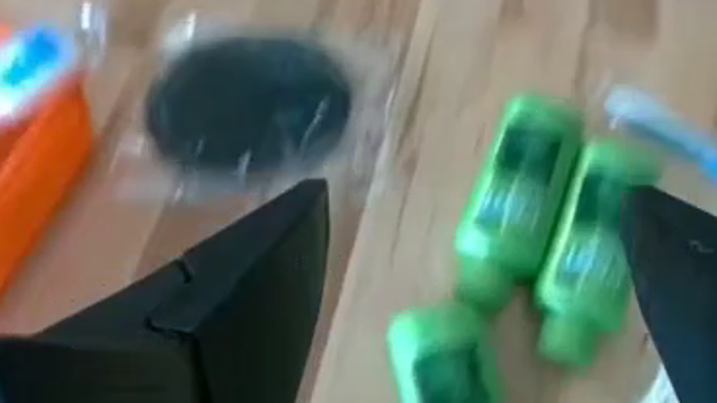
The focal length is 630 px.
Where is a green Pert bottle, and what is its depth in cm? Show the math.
Position in the image: (515, 201)
Opposite edges: (480, 307), (546, 98)
Apparent size = sqrt((546 - 480)^2 + (307 - 98)^2) = 219 px
Actual size: about 10.1 cm
Depth = focal length * actual size / apparent size = 630 * 10.1 / 219 = 29.1 cm
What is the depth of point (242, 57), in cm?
32.0
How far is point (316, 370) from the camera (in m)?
0.256
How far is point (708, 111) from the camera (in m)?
0.327
